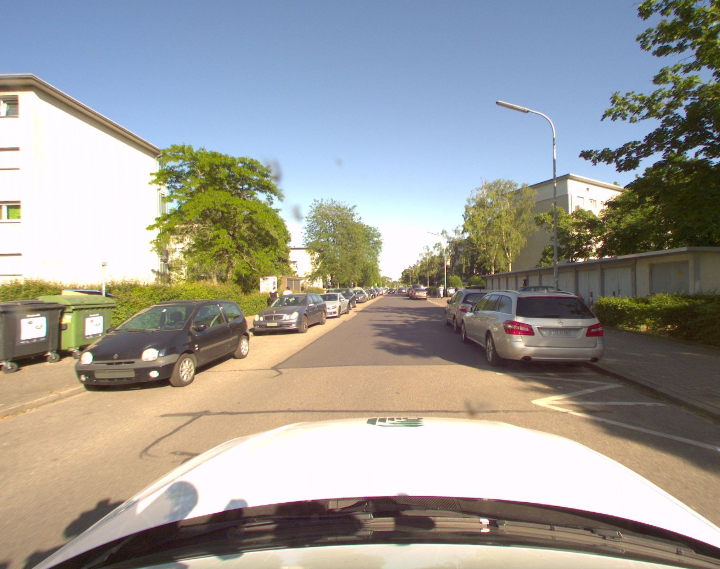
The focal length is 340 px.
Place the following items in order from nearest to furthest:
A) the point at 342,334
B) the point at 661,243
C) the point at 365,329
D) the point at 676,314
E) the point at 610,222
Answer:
the point at 676,314, the point at 342,334, the point at 365,329, the point at 661,243, the point at 610,222

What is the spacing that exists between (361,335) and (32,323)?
25.0ft

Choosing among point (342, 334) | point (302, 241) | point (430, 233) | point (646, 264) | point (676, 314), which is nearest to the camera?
point (676, 314)

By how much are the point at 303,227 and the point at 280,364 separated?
2411 inches

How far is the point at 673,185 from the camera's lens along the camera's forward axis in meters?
10.4

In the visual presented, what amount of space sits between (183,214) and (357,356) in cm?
1960

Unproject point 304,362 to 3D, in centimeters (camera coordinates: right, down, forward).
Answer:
(-116, 164, 748)

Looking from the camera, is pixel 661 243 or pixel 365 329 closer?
pixel 365 329

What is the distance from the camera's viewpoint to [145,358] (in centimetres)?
575

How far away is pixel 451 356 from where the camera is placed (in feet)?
24.5

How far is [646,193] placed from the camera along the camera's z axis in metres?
11.4

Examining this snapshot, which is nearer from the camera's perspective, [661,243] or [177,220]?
[177,220]

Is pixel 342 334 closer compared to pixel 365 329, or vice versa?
pixel 342 334

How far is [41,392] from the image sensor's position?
228 inches

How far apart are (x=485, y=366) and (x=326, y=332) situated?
7050 mm

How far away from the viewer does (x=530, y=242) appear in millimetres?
50474

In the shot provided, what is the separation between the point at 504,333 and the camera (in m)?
6.04

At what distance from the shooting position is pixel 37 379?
664 cm

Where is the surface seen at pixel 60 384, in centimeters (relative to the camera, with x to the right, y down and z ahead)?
(-494, 165, 618)

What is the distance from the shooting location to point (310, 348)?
904 cm

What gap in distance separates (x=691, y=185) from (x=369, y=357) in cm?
1008

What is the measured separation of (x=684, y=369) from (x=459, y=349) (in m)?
4.23

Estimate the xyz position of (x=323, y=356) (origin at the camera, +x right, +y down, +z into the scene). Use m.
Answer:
(-0.81, 1.63, 8.03)
